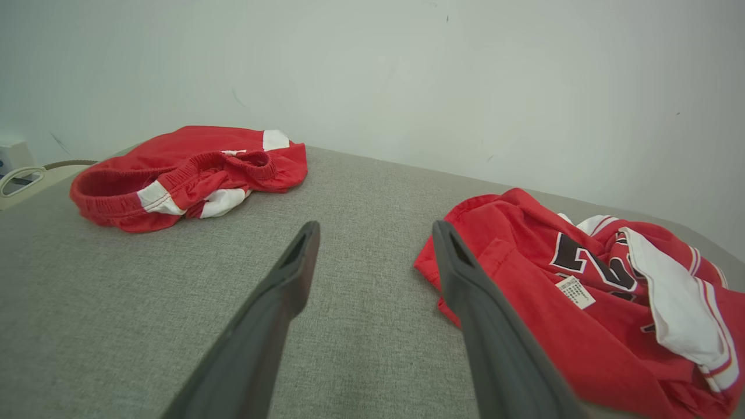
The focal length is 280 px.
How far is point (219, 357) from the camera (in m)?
0.06
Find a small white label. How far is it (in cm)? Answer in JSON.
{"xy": [570, 286], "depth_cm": 21.8}
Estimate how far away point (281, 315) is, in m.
0.07
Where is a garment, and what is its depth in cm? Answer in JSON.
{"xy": [190, 173], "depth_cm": 24.0}
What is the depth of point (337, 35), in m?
0.53
